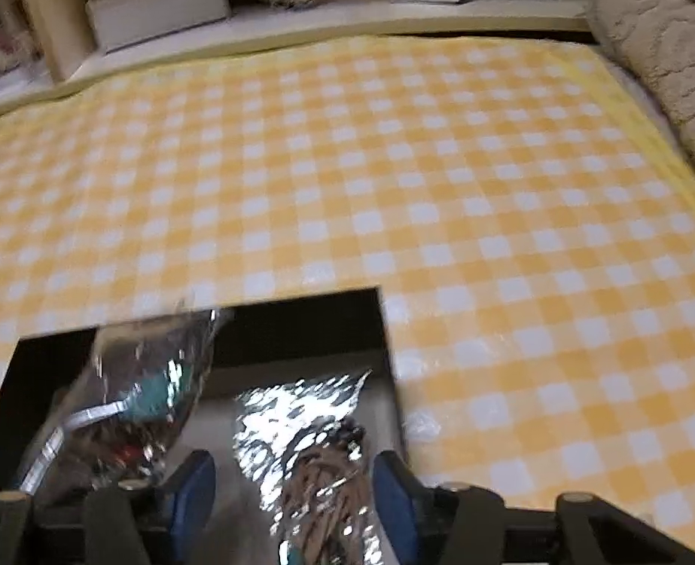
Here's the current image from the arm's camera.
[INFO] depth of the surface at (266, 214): 15.9 inches
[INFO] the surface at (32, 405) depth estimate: 10.3 inches
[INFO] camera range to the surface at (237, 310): 10.5 inches
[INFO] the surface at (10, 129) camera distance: 22.1 inches
